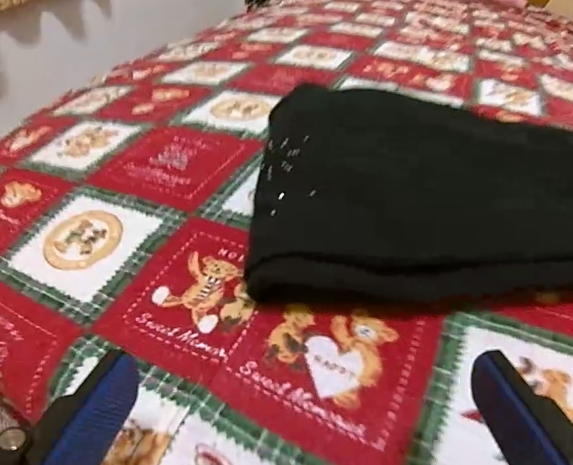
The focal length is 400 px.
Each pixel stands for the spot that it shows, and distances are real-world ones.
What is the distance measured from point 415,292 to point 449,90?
0.327 m

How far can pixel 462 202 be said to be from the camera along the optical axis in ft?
0.667

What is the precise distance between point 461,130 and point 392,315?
13.5 cm

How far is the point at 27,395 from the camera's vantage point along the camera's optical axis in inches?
6.23

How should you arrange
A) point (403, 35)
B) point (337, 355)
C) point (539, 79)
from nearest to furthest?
point (337, 355) → point (539, 79) → point (403, 35)

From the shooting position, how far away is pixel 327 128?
247 millimetres

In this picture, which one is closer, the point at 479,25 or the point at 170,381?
the point at 170,381

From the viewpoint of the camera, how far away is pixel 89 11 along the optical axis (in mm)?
1159

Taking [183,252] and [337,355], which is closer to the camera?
[337,355]

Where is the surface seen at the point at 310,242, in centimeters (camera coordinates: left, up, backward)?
(-1.1, -0.5, -18.9)

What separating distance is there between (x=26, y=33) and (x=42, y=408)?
1.290m

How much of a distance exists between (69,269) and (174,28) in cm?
171.9

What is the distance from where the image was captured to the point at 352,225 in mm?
195

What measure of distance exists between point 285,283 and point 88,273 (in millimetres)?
116

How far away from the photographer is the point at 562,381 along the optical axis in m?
0.148

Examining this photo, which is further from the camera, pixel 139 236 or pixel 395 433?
pixel 139 236

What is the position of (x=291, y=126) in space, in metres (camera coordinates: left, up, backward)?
(-0.003, 0.070, -0.257)

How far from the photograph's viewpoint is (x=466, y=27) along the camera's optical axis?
772 mm

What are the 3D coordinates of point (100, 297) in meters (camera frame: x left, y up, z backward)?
(0.100, -0.034, -0.197)

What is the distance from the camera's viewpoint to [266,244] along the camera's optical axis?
192 mm

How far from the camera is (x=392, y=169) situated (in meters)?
0.220

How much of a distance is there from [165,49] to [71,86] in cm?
84.8

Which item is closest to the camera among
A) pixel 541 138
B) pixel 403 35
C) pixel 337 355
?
pixel 337 355
